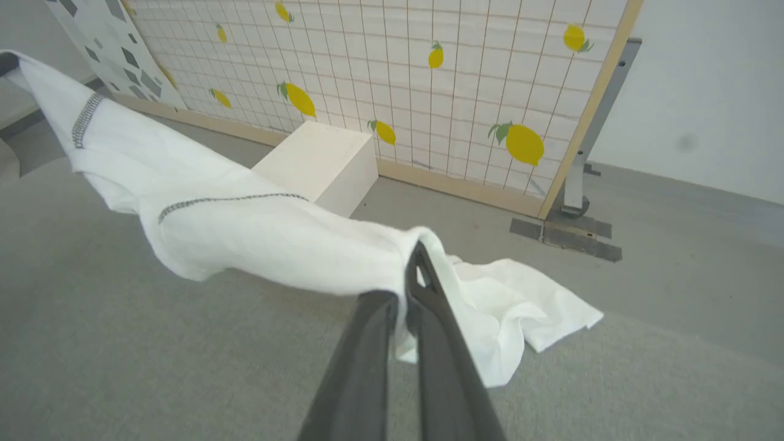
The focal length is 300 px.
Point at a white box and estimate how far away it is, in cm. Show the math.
Location: (318, 160)
Endpoints: (284, 140), (373, 184)
Size in the image = √((373 - 284)² + (184 - 140)²) = 99 px
True size ≈ 27.0 cm
Distance = focal length · true size / size in the image = 300 · 27.0 / 99 = 81.8 cm
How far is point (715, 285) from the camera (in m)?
0.60
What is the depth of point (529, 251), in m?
0.70
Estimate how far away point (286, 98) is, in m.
0.85
